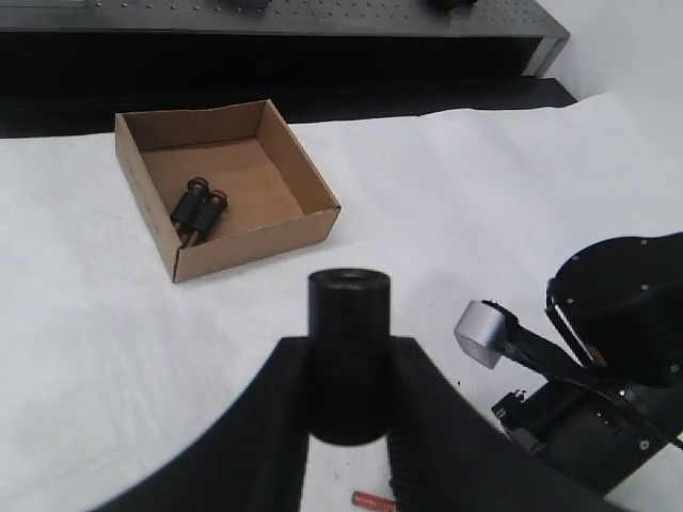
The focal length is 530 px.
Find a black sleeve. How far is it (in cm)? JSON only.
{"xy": [349, 309], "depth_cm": 10.6}
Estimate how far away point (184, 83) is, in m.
0.580
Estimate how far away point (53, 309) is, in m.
0.379
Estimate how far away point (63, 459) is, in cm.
32.6
